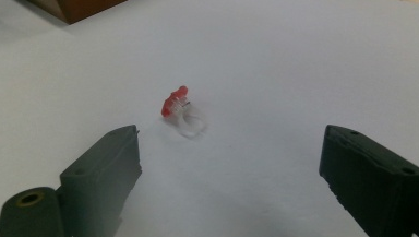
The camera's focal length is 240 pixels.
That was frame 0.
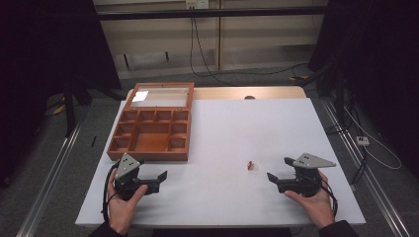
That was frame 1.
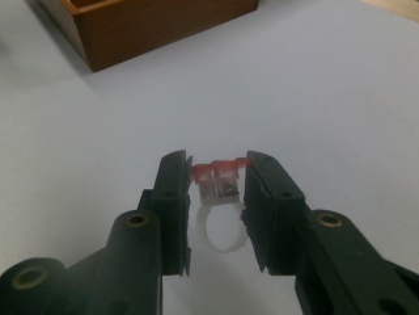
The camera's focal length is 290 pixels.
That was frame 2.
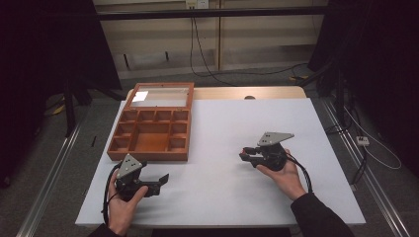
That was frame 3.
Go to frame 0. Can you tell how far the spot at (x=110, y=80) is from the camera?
The spot at (x=110, y=80) sits about 0.211 meters away.

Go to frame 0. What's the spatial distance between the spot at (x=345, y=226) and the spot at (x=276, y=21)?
Best guess: 0.222 meters.

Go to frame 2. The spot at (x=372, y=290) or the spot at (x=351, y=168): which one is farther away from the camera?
The spot at (x=351, y=168) is the farther one.

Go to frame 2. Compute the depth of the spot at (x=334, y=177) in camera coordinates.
About 0.177 meters from the camera.

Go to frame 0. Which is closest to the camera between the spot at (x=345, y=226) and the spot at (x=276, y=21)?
The closer one is the spot at (x=345, y=226).

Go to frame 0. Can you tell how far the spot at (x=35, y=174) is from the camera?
Around 0.151 meters.

